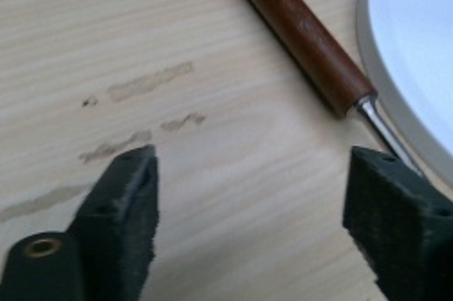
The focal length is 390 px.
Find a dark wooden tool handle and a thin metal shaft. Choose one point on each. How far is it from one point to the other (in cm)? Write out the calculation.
Dark wooden tool handle: at (331, 69), depth ≈ 15.9 cm
Thin metal shaft: at (365, 105), depth ≈ 15.4 cm
Offset across the image ≈ 1.9 cm
Depth offset = 15.9 − 15.4 = 0.5 cm
Total distance = √(offset across the image² + depth offset²) = √(1.9² + 0.5²) = 2.0 cm
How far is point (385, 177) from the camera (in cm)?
8.3
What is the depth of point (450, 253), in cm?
7.1
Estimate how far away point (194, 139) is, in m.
0.156
